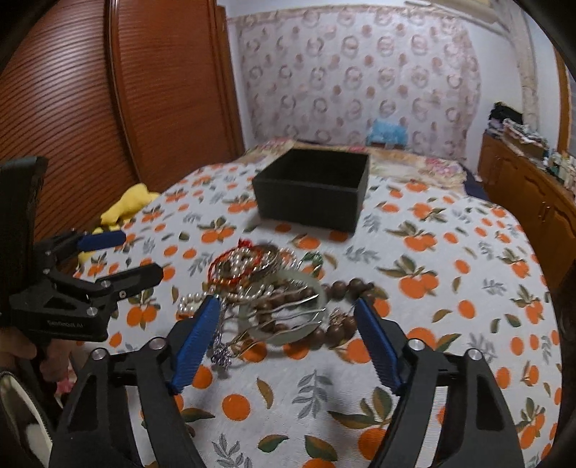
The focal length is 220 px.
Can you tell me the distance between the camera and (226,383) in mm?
137

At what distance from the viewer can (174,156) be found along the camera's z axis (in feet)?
3.089

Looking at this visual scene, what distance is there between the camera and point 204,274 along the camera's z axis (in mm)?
226

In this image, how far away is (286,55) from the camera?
1.543 meters

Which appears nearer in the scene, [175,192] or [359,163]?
[359,163]

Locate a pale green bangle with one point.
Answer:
(288, 333)

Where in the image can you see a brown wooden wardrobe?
(72, 108)

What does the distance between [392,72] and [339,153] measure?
1.900 metres

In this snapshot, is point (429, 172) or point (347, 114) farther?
point (347, 114)

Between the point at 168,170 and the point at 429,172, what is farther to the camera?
the point at 429,172

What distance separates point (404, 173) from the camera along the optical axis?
3.347 feet

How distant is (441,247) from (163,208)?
1.446 feet

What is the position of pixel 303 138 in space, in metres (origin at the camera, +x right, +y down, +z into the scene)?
(0.169, -1.065, 2.078)

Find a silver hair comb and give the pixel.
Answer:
(292, 313)

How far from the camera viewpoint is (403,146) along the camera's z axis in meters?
1.620

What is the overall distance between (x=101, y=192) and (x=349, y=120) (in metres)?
2.007

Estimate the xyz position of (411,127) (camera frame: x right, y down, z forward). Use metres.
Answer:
(1.133, -1.047, 1.593)

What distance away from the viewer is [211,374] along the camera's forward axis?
14.3cm

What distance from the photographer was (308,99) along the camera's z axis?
1.800m

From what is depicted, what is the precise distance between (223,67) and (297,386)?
153.6cm
